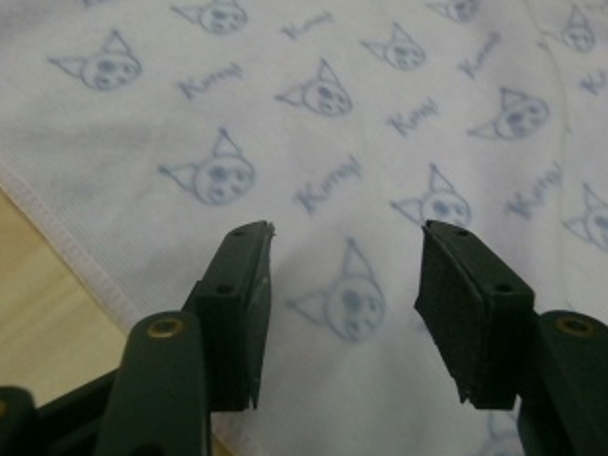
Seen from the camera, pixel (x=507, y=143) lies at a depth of 17.8 cm.
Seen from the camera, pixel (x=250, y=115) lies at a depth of 15.8 cm.
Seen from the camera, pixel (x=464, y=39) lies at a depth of 20.6 cm.
